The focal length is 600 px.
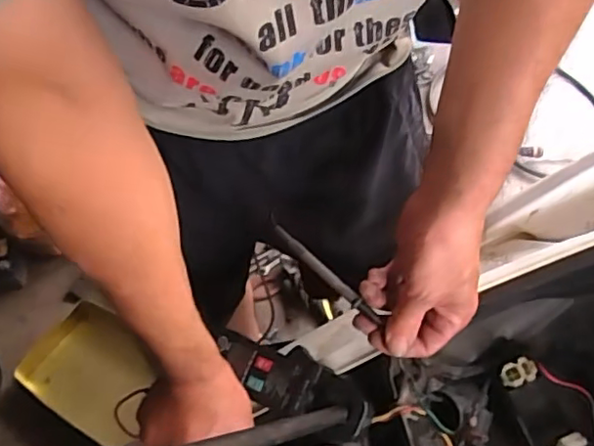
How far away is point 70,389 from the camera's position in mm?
1240

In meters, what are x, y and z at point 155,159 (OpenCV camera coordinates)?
(-0.093, -0.042, 0.399)

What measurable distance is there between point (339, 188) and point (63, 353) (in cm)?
94.2

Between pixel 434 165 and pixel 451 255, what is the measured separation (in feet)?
0.221

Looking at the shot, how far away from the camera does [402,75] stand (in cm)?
56.0

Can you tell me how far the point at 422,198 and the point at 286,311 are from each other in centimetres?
94.6

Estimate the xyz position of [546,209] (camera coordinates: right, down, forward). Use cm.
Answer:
(21.6, -1.1, 52.2)

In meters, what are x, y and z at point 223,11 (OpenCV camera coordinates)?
(-0.033, -0.094, 0.268)

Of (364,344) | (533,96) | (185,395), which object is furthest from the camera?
(364,344)

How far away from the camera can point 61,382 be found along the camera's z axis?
124.6 centimetres

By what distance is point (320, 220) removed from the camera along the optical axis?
1.928 feet

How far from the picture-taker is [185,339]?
1.448 ft

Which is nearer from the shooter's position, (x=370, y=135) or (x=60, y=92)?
(x=60, y=92)

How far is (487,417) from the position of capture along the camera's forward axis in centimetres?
55.7

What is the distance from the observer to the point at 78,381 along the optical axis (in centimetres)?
125.7

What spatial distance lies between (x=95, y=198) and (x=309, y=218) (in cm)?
26.7

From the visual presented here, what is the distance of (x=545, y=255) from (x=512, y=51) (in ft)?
0.583

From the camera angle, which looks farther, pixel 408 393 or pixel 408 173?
pixel 408 173

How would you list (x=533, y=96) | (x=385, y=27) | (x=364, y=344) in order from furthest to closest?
(x=364, y=344)
(x=533, y=96)
(x=385, y=27)

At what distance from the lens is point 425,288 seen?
1.412 feet

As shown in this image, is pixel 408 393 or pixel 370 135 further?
pixel 370 135

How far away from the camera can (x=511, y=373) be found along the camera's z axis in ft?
1.864
